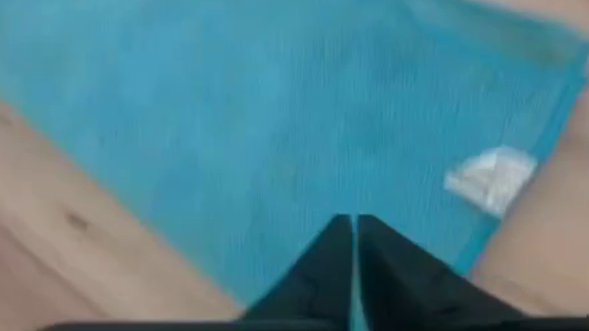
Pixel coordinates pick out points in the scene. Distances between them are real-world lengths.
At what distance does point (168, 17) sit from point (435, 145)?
150 mm

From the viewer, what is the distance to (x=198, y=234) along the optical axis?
18.2 centimetres

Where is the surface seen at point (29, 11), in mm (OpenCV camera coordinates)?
(-156, -91, 257)

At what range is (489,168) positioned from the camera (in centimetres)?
15.5

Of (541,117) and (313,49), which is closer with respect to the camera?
(541,117)

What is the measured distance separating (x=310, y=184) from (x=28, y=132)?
0.158 metres

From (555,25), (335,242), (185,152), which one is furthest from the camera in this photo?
(185,152)

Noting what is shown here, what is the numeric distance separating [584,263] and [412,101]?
82 millimetres

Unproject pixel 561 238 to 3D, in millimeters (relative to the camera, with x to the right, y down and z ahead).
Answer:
(91, 25, 143)

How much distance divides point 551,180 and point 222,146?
0.425 feet

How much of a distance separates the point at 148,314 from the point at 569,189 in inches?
6.58

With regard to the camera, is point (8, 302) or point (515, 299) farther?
point (8, 302)

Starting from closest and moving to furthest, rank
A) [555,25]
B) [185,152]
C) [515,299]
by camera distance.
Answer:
[515,299] < [555,25] < [185,152]

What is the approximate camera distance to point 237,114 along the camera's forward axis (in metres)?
0.193

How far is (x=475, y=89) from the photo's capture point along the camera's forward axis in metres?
0.165

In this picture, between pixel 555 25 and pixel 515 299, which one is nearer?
pixel 515 299

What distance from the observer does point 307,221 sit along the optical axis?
167mm

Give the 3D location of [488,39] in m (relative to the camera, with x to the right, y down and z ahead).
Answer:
(0.078, -0.051, 0.169)

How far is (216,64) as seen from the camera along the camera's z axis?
0.206 m

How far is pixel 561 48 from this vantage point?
0.522 ft

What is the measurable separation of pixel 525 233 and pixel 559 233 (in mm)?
10

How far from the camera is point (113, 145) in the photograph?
8.24 inches

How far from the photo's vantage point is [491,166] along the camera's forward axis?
155mm
